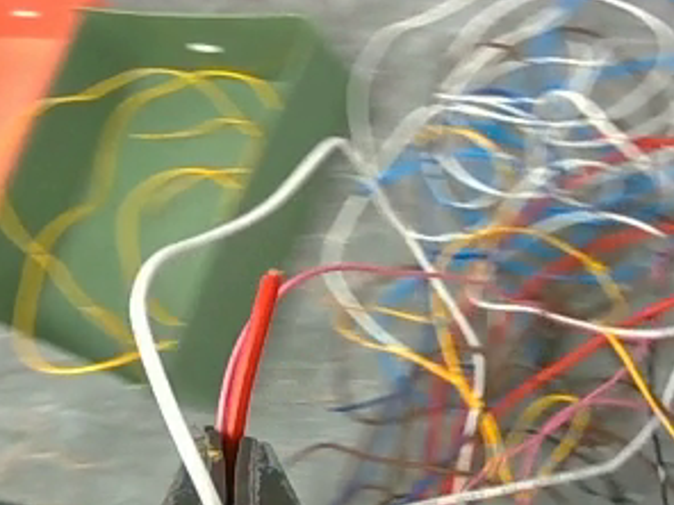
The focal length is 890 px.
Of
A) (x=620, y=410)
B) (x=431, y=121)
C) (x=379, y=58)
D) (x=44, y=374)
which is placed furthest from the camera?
(x=44, y=374)

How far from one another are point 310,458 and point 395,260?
0.342ft

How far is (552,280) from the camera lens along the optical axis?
0.39 m

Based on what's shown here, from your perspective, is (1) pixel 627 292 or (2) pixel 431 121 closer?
(1) pixel 627 292

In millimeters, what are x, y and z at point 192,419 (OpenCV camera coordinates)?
(-76, 88, 460)

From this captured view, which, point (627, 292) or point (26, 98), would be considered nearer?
point (627, 292)

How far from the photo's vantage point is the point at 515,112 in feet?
1.43

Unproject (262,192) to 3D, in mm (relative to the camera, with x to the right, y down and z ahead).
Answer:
(-37, -29, 438)

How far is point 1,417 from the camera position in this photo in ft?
1.76

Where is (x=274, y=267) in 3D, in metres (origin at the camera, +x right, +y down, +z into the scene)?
(-0.033, 0.008, 0.458)

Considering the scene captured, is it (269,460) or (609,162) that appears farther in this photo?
(609,162)

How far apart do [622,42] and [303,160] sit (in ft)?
0.51

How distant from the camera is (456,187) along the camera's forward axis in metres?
0.44

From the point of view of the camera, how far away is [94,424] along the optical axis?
495 millimetres

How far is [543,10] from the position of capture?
1.492ft

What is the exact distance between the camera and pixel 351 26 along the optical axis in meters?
0.51

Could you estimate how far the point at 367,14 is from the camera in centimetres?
51.1

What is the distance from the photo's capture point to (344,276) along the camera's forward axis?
45.1 cm

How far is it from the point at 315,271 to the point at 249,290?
3.5 cm

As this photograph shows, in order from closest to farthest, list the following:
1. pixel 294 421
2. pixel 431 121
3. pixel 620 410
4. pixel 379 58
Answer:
pixel 620 410 → pixel 294 421 → pixel 431 121 → pixel 379 58

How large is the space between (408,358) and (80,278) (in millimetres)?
233

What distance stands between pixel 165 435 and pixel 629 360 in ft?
0.78

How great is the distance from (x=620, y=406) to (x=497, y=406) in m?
0.05
